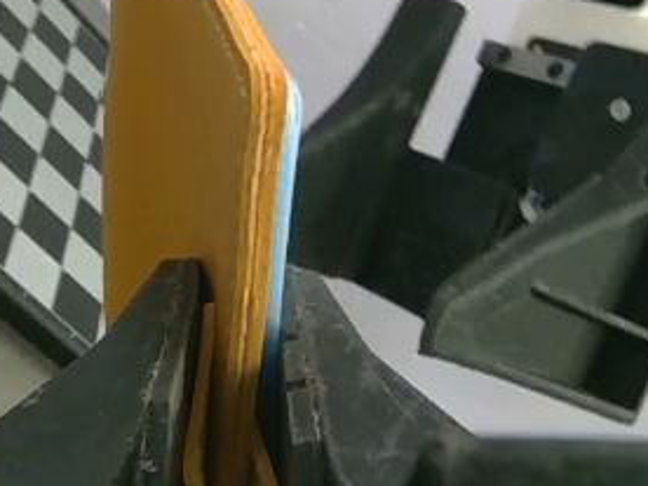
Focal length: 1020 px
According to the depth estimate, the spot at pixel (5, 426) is 8.6 cm from the camera.
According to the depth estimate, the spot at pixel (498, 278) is 24.9 cm from the camera.
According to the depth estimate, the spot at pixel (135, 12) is 15.1 cm from the camera.
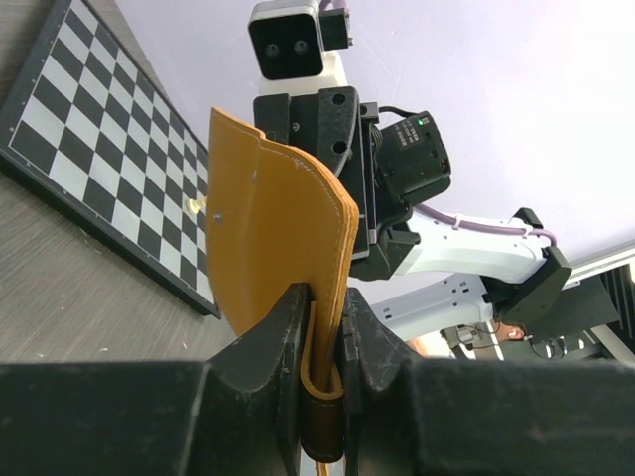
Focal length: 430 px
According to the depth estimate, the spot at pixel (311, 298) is 12.7 cm from the camera.
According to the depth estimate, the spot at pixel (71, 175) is 38.4 cm from the camera.
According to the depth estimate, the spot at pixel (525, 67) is 72.4 cm from the camera.
